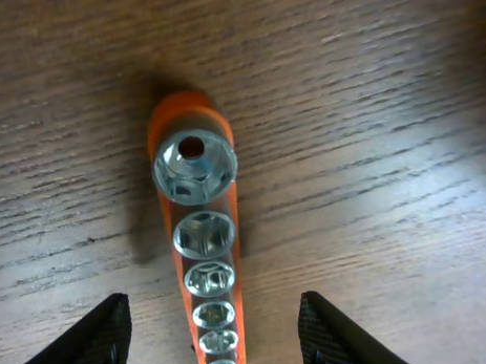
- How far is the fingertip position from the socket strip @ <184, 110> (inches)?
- Around 2.2 inches.
